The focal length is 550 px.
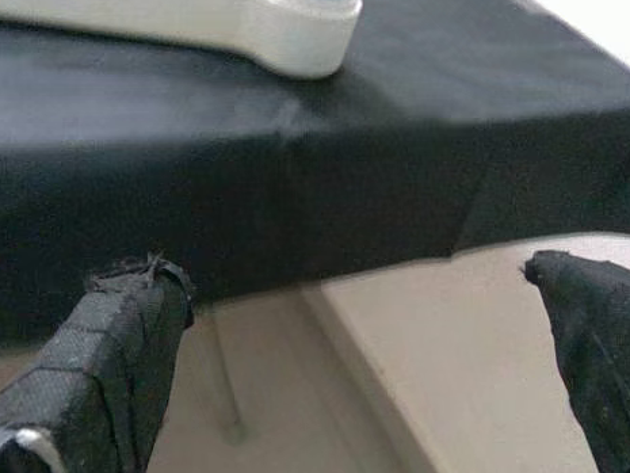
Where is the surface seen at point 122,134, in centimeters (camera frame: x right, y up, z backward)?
(-7.1, 3.7, -20.1)

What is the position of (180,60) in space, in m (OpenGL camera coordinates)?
(-0.062, 0.081, -0.250)

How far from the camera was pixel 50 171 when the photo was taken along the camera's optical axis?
0.188 meters

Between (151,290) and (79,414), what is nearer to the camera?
(79,414)

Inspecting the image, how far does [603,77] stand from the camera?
1.160 feet

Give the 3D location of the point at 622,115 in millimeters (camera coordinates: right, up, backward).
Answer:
(184, 72, -322)

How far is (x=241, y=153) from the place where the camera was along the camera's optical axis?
8.60 inches

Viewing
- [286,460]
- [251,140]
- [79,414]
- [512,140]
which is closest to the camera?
[79,414]

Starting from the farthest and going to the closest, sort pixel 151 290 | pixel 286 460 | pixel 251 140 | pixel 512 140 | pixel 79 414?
pixel 286 460
pixel 512 140
pixel 251 140
pixel 151 290
pixel 79 414

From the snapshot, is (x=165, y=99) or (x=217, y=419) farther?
(x=217, y=419)

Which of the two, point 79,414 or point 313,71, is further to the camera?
point 313,71

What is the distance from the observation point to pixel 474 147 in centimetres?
27.9

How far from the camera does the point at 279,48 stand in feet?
0.839

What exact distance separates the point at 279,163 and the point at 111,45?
9.7 centimetres

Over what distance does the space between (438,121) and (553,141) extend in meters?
0.083

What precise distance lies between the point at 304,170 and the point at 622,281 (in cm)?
16.4

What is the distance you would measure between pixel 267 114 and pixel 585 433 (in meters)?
0.181

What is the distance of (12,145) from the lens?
18.4 cm

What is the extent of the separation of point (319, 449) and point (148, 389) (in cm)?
83.4

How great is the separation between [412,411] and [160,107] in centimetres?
67.2

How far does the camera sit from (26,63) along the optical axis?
22.0cm

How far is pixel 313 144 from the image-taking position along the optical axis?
0.763 ft

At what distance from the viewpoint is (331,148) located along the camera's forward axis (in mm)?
237
